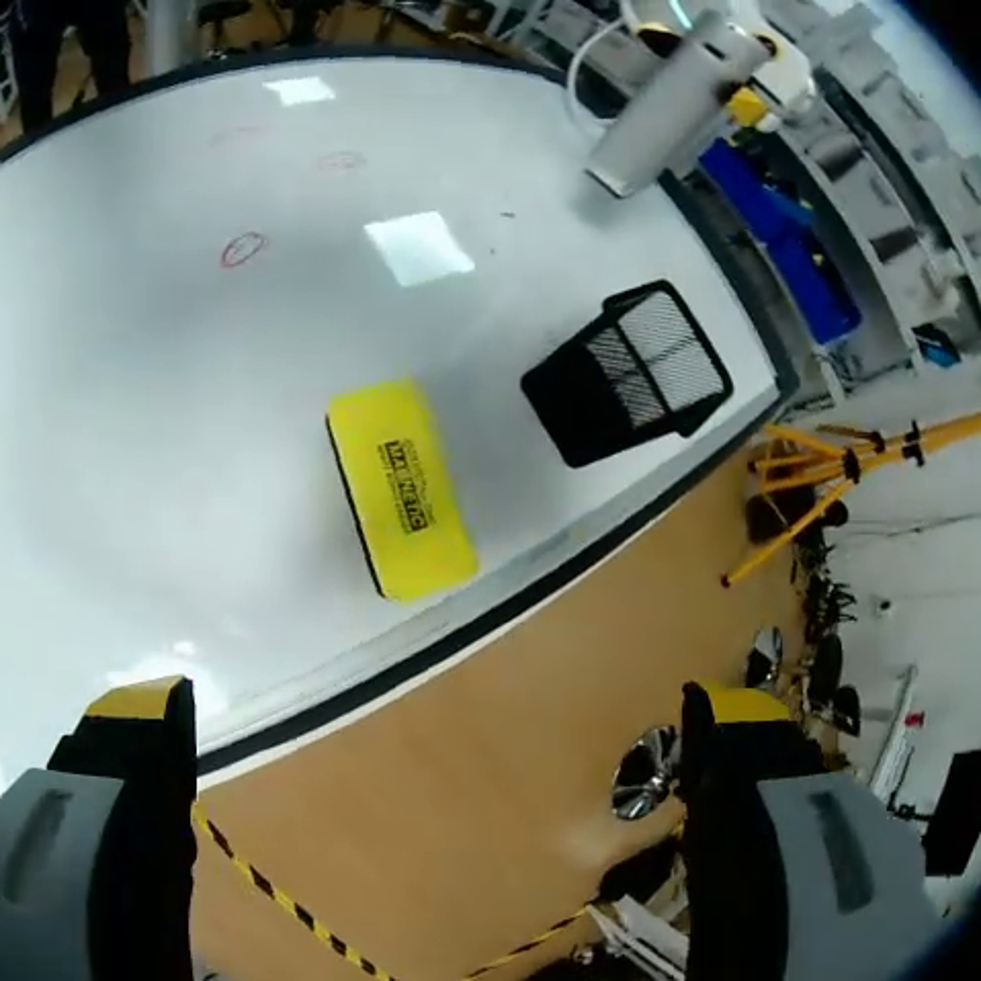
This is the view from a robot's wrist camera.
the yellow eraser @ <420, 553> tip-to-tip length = 10.6 centimetres.
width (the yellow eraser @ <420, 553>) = 5.0 centimetres.
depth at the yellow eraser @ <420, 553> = 20.7 centimetres.
